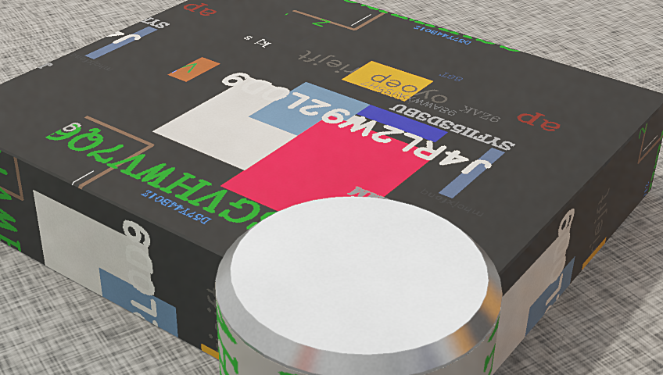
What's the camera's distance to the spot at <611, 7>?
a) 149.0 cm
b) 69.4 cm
b

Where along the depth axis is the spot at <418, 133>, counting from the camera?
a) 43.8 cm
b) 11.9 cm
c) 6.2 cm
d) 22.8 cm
a

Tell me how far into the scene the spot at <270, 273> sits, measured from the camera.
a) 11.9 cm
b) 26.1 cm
b

